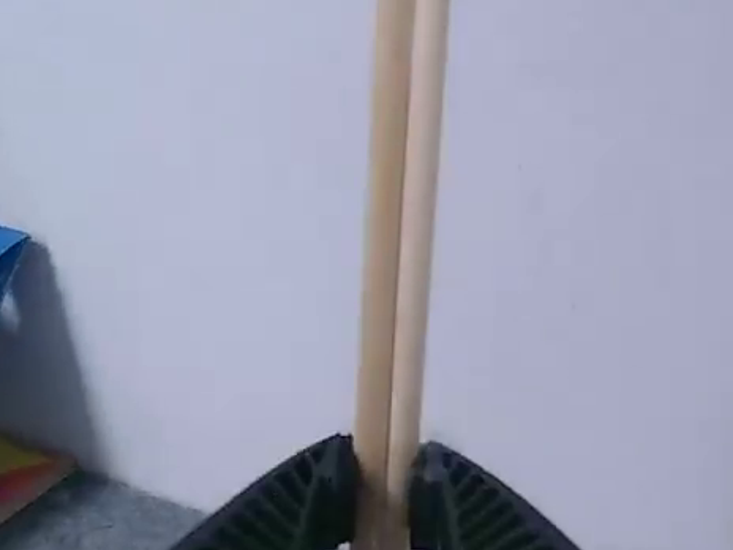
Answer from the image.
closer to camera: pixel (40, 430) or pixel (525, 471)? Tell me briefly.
Should be pixel (525, 471).
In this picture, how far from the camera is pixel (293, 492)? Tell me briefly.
Around 111mm.
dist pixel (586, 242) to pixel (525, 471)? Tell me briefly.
133mm
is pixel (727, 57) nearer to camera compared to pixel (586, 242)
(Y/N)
Y.
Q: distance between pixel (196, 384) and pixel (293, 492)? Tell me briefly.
Around 367mm.
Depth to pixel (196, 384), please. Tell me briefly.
Pixel (196, 384) sits about 463mm away.
